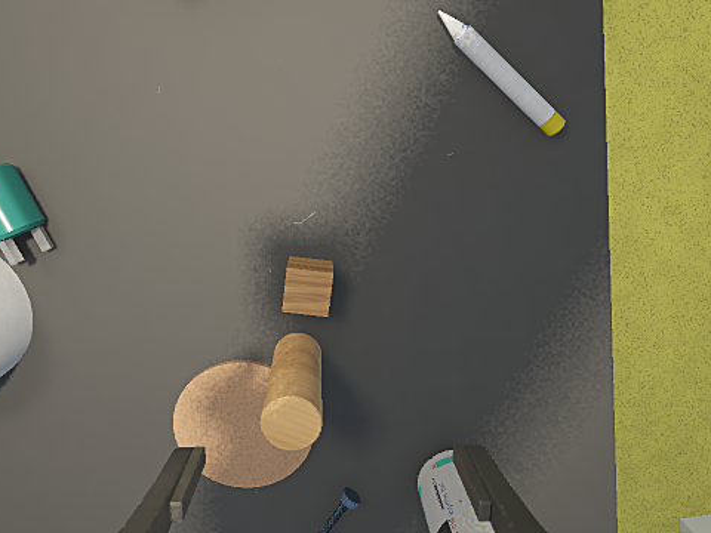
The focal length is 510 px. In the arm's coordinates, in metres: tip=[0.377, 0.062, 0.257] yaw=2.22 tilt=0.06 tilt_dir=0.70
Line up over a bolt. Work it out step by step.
Bolt: at (347, 501)
Going straight down, the gripper lands at: (323, 244)
Offset right in the picture ≈ 0.013 m
Offset up in the picture ≈ -0.182 m
Picture right, in the arm's axes = (cos(yaw), sin(yaw)) = (cos(2.22), sin(2.22)) = (-0.605, 0.797)
Picture up, in the arm's axes = (-sin(yaw), cos(yaw)) = (-0.797, -0.605)
Move = offset right × picture right + offset up × picture up = 0.013 × (-0.605, 0.797) + (-0.182) × (-0.797, -0.605) = (0.137, 0.120) m
Target = tip + move = (0.377, 0.062) + (0.137, 0.120) = (0.514, 0.182) m
Length of the move = √(0.137² + 0.120²) = 0.182 m
Already lined up (within 0.02 m)? 0.182 ≥ 0.02, so no
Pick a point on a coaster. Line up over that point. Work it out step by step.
Coaster: at (233, 425)
Going straight down, the gripper lands at: (323, 244)
Offset right in the picture ≈ -0.066 m
Offset up in the picture ≈ -0.127 m
Picture right, in the arm's axes = (cos(yaw), sin(yaw)) = (cos(2.22), sin(2.22)) = (-0.605, 0.797)
Picture up, in the arm's axes = (-sin(yaw), cos(yaw)) = (-0.797, -0.605)
Move = offset right × picture right + offset up × picture up = -0.066 × (-0.605, 0.797) + (-0.127) × (-0.797, -0.605) = (0.141, 0.024) m
Target = tip + move = (0.377, 0.062) + (0.141, 0.024) = (0.518, 0.086) m
Length of the move = √(0.141² + 0.024²) = 0.143 m
Already lined up (within 0.02 m)? 0.143 ≥ 0.02, so no
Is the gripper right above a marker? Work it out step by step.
Marker: at (504, 76)
Going straight down, the gripper lands at: (323, 244)
Offset right in the picture ≈ 0.102 m
Offset up in the picture ≈ 0.097 m
Picture right, in the arm's axes = (cos(yaw), sin(yaw)) = (cos(2.22), sin(2.22)) = (-0.605, 0.797)
Picture up, in the arm's axes = (-sin(yaw), cos(yaw)) = (-0.797, -0.605)
Move = offset right × picture right + offset up × picture up = 0.102 × (-0.605, 0.797) + 0.097 × (-0.797, -0.605) = (-0.139, 0.023) m
Target = tip + move = (0.377, 0.062) + (-0.139, 0.023) = (0.238, 0.085) m
Length of the move = √((-0.139)² + 0.023²) = 0.141 m
Lined up (within 0.02 m)? 0.141 ≥ 0.02, so no
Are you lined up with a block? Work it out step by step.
Block: at (308, 286)
Going straight down, the gripper lands at: (323, 244)
Offset right in the picture ≈ -0.010 m
Offset up in the picture ≈ -0.019 m
Picture right, in the arm's axes = (cos(yaw), sin(yaw)) = (cos(2.22), sin(2.22)) = (-0.605, 0.797)
Picture up, in the arm's axes = (-sin(yaw), cos(yaw)) = (-0.797, -0.605)
Move = offset right × picture right + offset up × picture up = -0.010 × (-0.605, 0.797) + (-0.019) × (-0.797, -0.605) = (0.021, 0.004) m
Target = tip + move = (0.377, 0.062) + (0.021, 0.004) = (0.398, 0.066) m
Length of the move = √(0.021² + 0.004²) = 0.021 m
Lined up (within 0.02 m)? 0.021 ≥ 0.02, so no
